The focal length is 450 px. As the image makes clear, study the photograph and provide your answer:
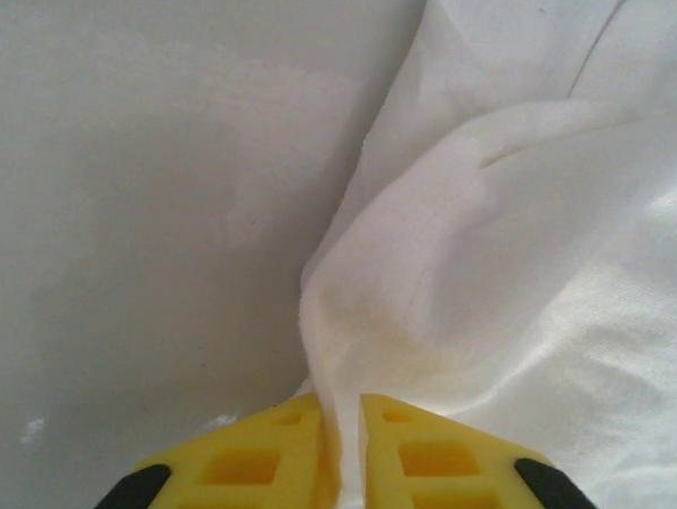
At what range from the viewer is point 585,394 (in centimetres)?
13.1

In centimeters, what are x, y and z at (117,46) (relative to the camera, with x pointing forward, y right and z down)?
(8.2, -4.1, -3.9)

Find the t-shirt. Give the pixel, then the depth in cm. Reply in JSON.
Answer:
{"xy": [449, 261], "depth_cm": 10.5}

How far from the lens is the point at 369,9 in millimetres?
97

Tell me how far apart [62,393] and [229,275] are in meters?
0.040

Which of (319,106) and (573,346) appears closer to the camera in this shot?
(319,106)

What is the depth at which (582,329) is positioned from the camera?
12.8cm

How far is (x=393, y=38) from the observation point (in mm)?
100

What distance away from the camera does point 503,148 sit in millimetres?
107

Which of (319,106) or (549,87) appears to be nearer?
(319,106)

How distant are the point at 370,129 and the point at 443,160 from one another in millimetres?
18

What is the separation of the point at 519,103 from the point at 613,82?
3.4 cm

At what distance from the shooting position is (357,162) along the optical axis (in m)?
0.102

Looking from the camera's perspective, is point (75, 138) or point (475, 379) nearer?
point (75, 138)

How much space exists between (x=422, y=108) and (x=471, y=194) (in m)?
0.023

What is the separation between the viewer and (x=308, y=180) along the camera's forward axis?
0.099m

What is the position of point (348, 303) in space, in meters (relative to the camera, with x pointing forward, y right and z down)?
(0.100, 0.002, 0.011)

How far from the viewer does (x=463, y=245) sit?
0.105m
